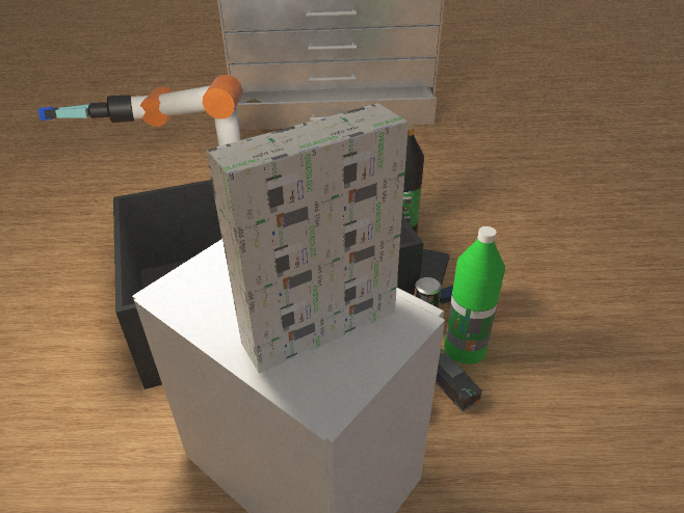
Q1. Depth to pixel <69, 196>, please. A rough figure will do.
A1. approx. 167 cm

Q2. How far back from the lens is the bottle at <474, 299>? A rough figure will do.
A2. approx. 104 cm

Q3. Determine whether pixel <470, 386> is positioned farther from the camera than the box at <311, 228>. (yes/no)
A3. yes

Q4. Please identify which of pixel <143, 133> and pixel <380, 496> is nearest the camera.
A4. pixel <380, 496>

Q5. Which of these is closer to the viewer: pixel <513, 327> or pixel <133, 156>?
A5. pixel <513, 327>

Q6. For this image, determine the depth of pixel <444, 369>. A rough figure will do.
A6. approx. 110 cm

